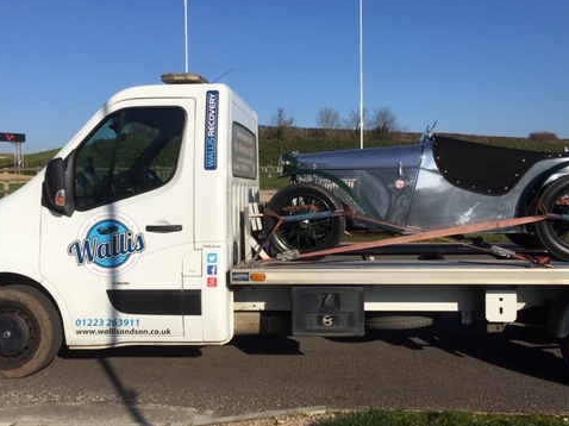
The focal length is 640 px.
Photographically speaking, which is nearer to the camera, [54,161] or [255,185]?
[54,161]

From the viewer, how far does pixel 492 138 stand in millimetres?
38319

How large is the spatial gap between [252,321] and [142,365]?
117 cm

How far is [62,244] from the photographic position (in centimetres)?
507

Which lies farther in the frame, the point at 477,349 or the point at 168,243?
the point at 477,349

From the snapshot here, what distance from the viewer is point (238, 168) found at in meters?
5.56

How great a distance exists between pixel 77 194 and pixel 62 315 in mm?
974

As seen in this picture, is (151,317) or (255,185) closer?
(151,317)

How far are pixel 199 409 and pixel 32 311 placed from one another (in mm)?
1588

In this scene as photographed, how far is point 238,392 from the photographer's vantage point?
5.11 meters

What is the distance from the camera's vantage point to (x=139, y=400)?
4940mm

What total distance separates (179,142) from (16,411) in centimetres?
231

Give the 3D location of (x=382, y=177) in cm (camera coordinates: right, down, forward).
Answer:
(90, -32, 586)

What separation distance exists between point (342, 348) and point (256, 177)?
74.4 inches

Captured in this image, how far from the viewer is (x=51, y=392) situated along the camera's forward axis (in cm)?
513

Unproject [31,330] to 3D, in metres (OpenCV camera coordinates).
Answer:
(-2.05, 0.95, 5.25)

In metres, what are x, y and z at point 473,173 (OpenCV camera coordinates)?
(1.70, -0.36, 5.74)

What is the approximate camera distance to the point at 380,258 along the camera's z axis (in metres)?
6.39

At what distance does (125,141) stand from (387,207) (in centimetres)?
238

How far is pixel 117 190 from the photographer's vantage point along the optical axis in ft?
16.6

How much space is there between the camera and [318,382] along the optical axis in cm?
530
